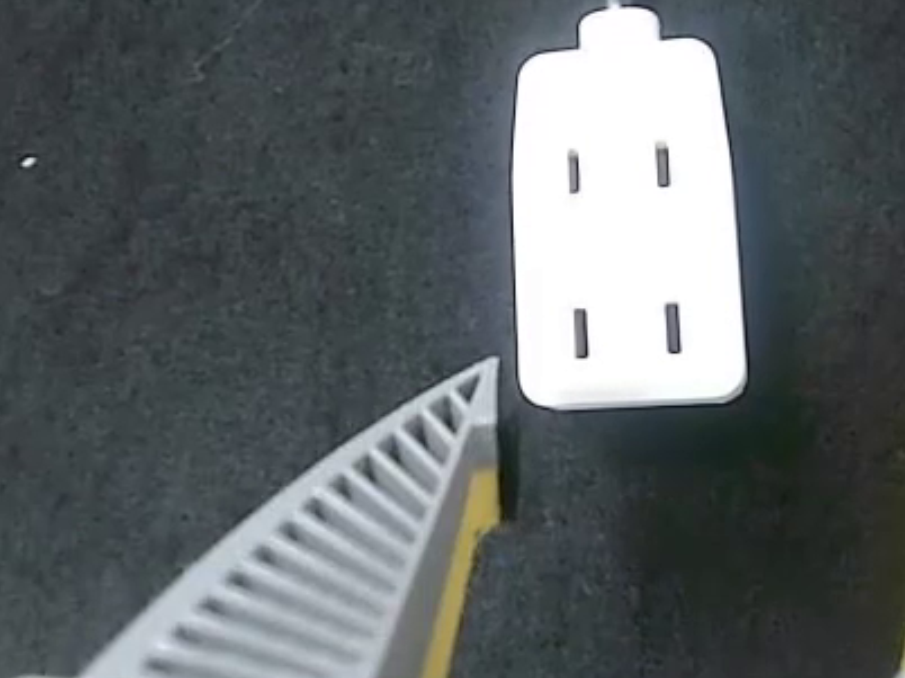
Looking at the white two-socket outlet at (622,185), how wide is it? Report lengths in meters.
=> 0.029 m
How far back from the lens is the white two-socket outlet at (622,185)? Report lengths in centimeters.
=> 13.3 cm
